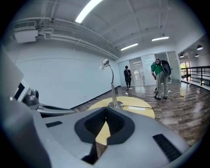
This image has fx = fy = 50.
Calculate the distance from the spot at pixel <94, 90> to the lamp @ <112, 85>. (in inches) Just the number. 94.8
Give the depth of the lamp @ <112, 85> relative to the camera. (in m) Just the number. 0.446
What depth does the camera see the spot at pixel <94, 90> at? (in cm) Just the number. 272.2
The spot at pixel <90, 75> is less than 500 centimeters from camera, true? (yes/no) Yes.
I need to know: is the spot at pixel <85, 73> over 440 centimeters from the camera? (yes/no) No.
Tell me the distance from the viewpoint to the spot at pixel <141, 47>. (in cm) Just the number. 303.5
